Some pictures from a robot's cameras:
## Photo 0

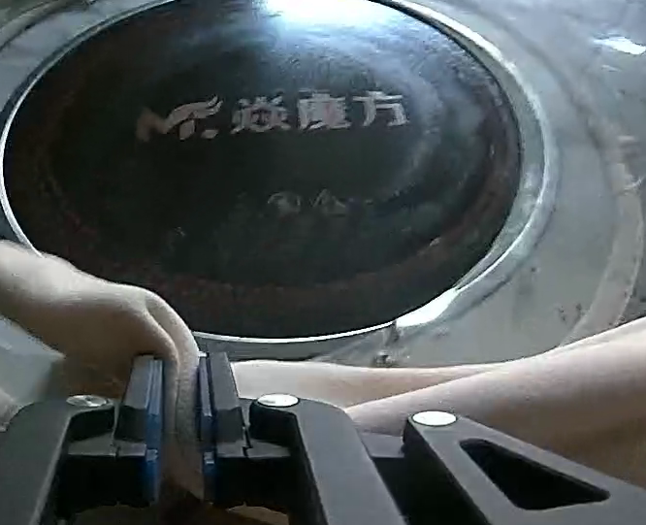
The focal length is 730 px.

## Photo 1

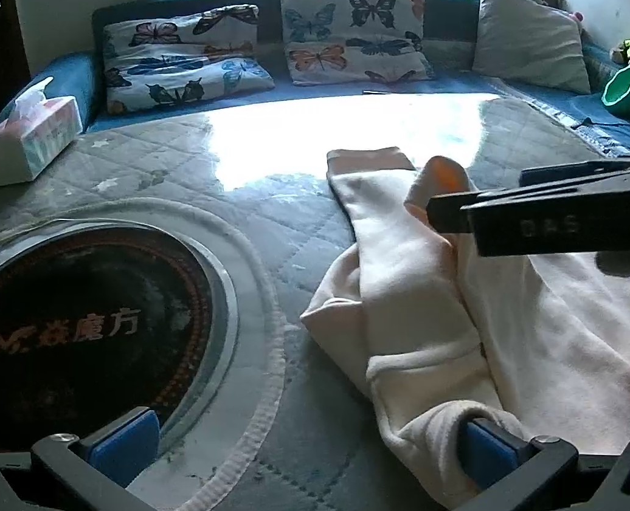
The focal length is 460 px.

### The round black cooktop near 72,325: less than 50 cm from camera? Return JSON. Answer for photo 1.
{"estimate": true}

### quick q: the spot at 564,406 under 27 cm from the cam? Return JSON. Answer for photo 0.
{"estimate": true}

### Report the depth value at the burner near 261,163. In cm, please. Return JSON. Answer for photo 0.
{"estimate_cm": 27.6}

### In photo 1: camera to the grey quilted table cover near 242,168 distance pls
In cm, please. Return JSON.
{"estimate_cm": 42.1}

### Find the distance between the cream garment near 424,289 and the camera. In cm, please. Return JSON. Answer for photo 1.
{"estimate_cm": 23.4}

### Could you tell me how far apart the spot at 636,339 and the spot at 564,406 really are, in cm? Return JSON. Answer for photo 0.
{"estimate_cm": 3.5}

